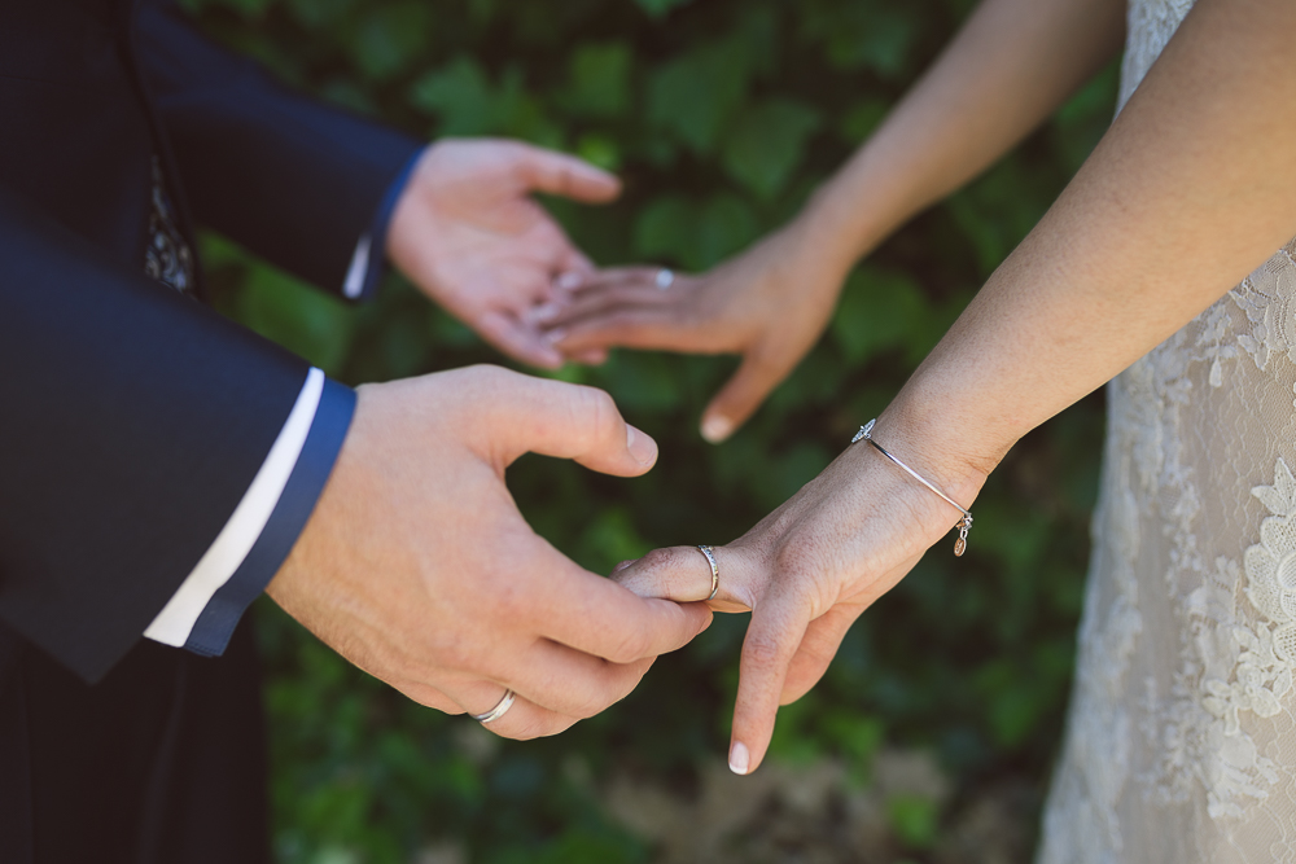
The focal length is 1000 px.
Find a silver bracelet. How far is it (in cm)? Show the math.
Pixel: (918, 477)
Edges: (862, 426), (967, 547)
Apparent span = √((967 - 862)² + (547 - 426)²) = 160 px
Real span ≈ 6.4 cm
Depth = focal length · real span / apparent span = 1000 · 6.4 / 160 = 40.0 cm
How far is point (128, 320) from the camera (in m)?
0.315
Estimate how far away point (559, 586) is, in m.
0.339
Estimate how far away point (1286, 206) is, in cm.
30.0
